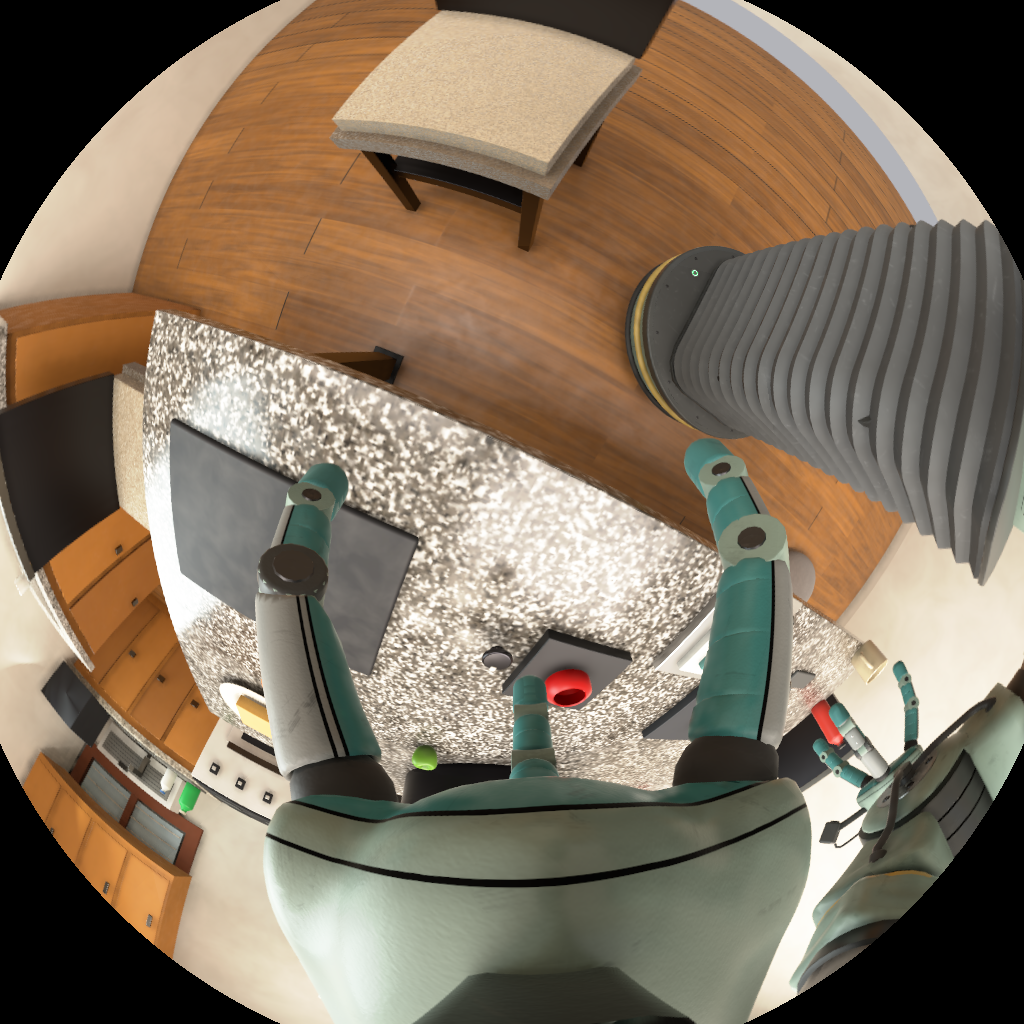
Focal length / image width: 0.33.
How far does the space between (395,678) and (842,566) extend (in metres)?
2.382

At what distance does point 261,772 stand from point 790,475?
2.914 metres

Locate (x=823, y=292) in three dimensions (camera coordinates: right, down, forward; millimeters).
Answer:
(457, -322, 267)

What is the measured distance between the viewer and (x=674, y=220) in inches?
28.18

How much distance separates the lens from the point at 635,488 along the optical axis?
3.703 ft

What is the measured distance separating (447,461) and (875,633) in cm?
281.7

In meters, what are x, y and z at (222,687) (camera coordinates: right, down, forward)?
(-0.630, 0.382, 0.474)

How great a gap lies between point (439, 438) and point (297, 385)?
0.151 meters

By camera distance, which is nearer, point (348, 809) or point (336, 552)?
point (348, 809)

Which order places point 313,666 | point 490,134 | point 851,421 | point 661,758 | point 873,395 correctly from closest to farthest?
point 313,666 < point 873,395 < point 851,421 < point 490,134 < point 661,758

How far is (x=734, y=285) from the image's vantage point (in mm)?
498

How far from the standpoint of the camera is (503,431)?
1.040 meters

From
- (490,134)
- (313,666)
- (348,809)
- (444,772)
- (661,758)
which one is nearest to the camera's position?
(348,809)

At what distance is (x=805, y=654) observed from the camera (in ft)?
1.538

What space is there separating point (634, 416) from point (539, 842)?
3.699 feet

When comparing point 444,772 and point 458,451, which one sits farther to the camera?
point 444,772

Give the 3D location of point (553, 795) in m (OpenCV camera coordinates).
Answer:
(0.004, 0.025, 0.023)

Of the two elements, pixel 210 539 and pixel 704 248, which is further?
pixel 704 248

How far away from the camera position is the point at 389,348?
91.4 cm

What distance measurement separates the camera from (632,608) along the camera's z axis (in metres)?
0.376

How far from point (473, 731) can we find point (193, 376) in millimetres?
664

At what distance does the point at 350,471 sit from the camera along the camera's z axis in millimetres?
298

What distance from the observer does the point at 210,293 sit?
73.7 centimetres
